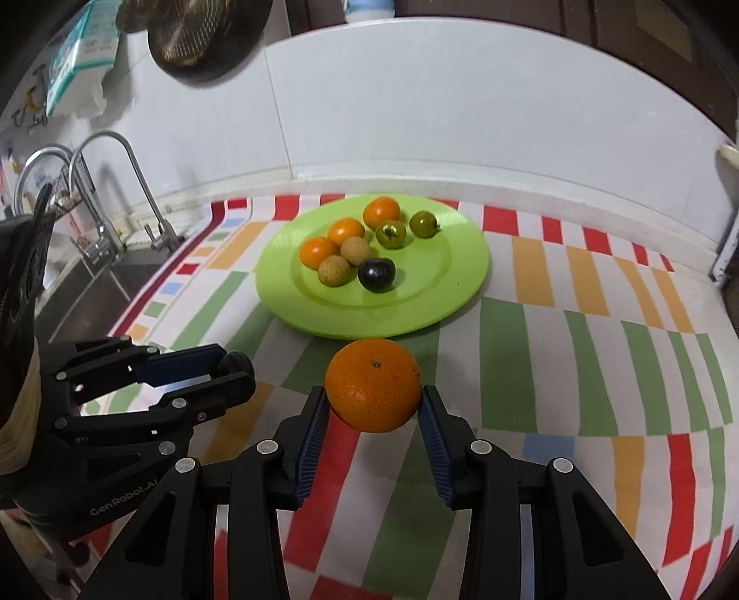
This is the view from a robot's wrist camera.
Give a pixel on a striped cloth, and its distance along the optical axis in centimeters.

(554, 369), 17.4 centimetres

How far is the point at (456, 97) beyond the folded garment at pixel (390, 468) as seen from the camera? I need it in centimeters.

Not visible

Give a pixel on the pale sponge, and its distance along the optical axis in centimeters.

No pale sponge in view

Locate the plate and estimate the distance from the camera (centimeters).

(453, 295), 21.0 centimetres

